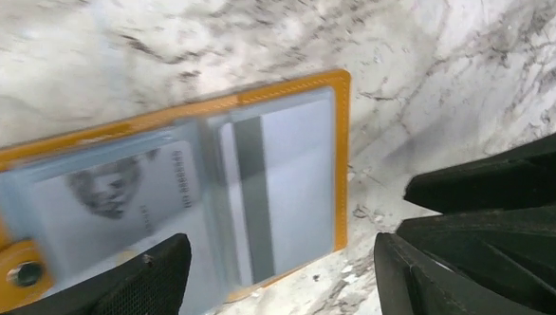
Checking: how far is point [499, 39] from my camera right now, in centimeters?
Its depth is about 25.1 cm.
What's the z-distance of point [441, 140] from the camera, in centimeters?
Its depth is about 25.8 cm.
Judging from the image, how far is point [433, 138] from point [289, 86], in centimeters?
It comes to 11.7 cm.
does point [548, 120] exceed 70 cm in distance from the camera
No
